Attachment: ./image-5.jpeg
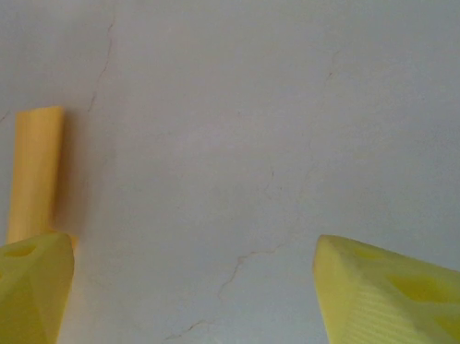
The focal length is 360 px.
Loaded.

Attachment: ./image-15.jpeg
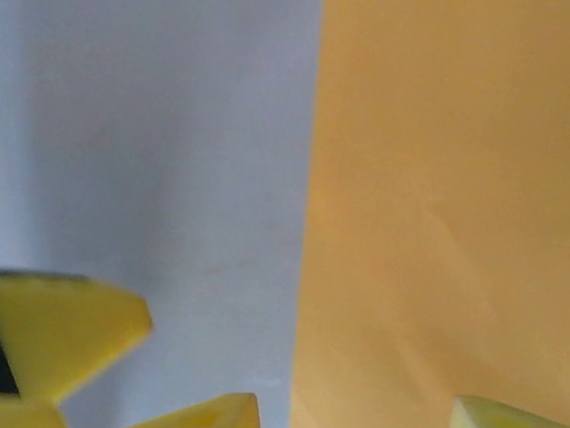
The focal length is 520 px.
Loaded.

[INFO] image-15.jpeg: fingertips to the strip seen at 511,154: Right 4.0 centimetres, up 3.1 centimetres, forward 5.9 centimetres.
